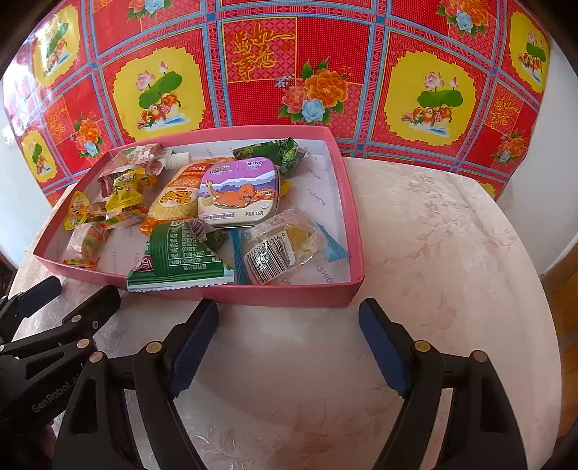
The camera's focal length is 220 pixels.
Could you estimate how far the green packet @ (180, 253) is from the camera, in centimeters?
9.2
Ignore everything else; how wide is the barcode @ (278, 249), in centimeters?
2.8
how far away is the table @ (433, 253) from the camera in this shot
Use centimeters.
14.0
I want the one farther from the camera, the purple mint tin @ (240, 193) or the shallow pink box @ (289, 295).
purple mint tin
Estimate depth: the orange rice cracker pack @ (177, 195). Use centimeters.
14.4
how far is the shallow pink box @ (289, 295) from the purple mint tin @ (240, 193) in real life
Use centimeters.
7.6
